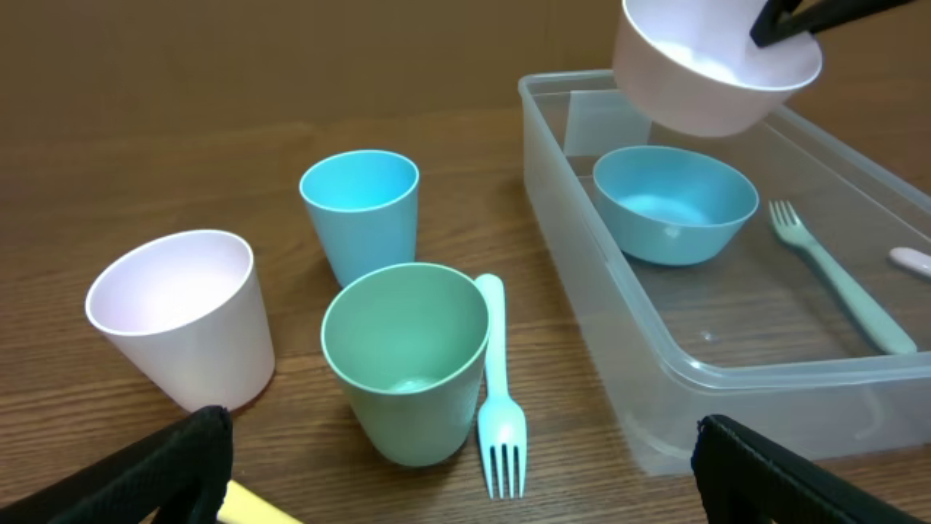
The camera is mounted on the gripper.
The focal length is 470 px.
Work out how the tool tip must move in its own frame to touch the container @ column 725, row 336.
The hand-frame displacement from the fingertips to the container @ column 725, row 336 is 0.169 meters right, 0.107 meters down and 0.186 meters forward.

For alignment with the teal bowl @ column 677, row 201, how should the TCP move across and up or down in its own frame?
The alignment correction needed for the teal bowl @ column 677, row 201 in the gripper's own frame is 0.179 meters right and 0.058 meters down.

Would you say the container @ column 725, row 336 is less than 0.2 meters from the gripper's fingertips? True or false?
False

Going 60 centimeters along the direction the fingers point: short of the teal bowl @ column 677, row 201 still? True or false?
False

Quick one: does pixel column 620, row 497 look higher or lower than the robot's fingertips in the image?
In the image, pixel column 620, row 497 appears lower than the robot's fingertips.

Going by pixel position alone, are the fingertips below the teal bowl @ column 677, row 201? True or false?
True.

